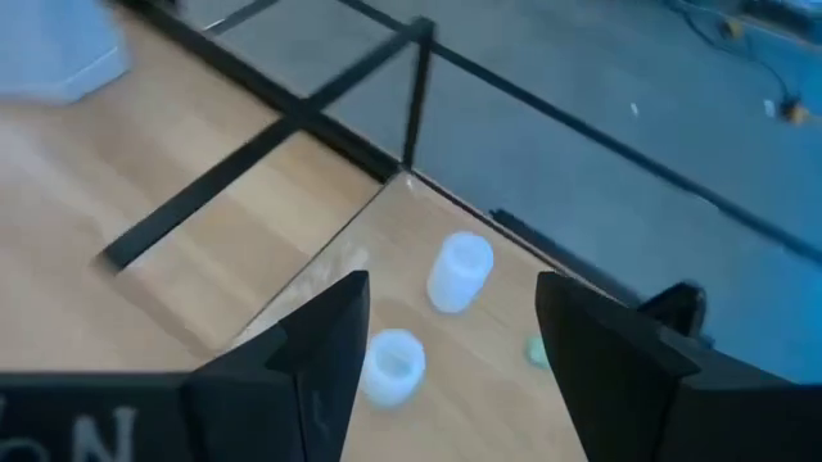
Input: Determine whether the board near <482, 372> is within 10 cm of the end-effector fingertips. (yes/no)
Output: No.
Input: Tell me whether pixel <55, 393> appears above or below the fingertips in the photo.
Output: Below.
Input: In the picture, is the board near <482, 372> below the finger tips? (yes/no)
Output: Yes.
